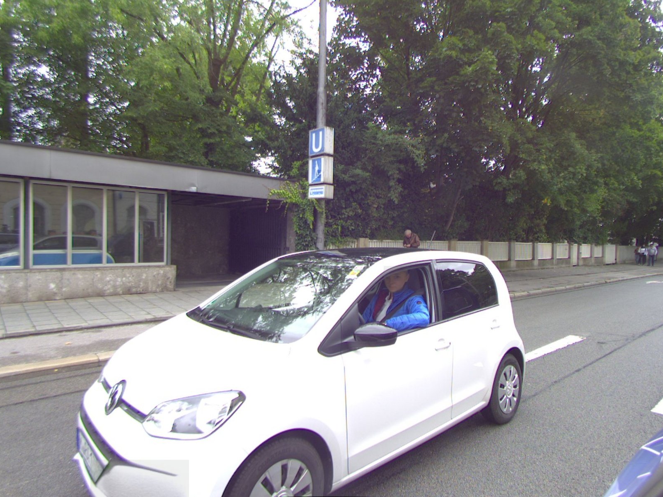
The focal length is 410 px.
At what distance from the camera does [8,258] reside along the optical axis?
827cm

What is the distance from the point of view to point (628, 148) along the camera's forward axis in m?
16.8

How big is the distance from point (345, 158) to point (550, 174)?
6.94 metres

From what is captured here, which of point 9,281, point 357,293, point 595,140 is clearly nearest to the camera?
point 357,293

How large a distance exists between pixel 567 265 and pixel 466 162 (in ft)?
51.7

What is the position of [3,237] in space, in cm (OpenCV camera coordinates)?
(-891, -29, 1101)

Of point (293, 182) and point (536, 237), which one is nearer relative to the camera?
point (293, 182)

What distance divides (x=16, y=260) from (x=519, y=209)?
20.8 m

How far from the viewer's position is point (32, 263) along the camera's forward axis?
838 cm

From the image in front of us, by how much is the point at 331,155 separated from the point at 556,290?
9.19m

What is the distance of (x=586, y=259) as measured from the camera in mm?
28397

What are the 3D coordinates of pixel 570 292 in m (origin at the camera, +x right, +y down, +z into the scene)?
(7.99, 1.40, 13.88)

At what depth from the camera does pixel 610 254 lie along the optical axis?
3225cm

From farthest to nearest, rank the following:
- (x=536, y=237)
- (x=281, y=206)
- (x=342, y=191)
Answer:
(x=536, y=237) > (x=342, y=191) > (x=281, y=206)

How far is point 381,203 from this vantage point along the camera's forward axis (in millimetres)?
14295

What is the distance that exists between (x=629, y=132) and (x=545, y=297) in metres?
10.2

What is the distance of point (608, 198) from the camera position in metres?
29.1

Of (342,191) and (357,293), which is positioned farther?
(342,191)

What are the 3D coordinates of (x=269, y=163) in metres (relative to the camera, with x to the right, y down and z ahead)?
(-2.03, -2.70, 13.50)

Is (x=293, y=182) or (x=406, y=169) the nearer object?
(x=293, y=182)

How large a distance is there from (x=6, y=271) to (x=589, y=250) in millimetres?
32472

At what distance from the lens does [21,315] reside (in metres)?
7.05

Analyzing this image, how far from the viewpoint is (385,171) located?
1379 cm
